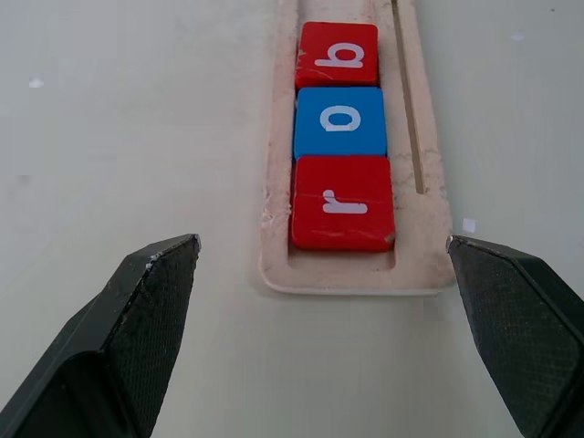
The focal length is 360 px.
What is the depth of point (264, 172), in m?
0.133
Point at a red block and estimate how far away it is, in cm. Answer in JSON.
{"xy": [343, 200], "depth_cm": 11.7}
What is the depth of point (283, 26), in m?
0.164
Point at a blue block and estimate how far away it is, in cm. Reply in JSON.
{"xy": [339, 120], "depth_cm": 13.1}
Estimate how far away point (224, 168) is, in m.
0.135
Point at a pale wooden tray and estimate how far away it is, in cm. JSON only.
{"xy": [416, 268], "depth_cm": 11.2}
